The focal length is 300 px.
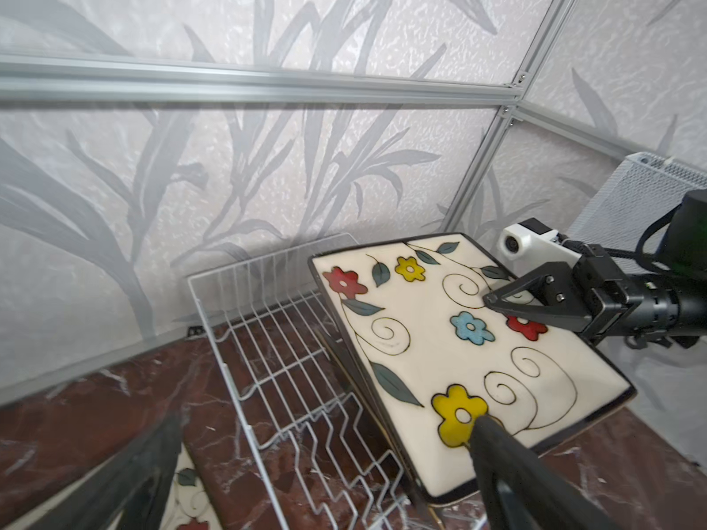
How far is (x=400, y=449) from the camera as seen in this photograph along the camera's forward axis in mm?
195

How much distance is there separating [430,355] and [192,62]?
363 millimetres

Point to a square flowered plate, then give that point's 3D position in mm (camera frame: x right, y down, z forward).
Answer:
(452, 358), at (80, 72, 256)

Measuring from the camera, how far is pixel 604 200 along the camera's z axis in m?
0.622

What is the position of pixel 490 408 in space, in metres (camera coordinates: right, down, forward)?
(0.098, 0.098, 0.228)

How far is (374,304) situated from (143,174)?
327 mm

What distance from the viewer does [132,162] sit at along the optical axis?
0.337 meters

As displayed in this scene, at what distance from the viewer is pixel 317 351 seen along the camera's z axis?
54.6cm

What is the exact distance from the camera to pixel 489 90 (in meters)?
0.632

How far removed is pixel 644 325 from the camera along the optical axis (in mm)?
298

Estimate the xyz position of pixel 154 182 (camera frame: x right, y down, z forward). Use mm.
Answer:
(-263, -101, 366)

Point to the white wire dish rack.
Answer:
[268, 349]

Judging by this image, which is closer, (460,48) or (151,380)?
(151,380)

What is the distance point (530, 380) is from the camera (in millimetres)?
254

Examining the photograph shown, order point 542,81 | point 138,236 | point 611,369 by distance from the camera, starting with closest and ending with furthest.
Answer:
point 611,369 < point 138,236 < point 542,81

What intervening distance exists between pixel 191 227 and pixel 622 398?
515mm

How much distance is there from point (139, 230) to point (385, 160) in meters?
0.459

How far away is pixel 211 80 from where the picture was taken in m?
0.308
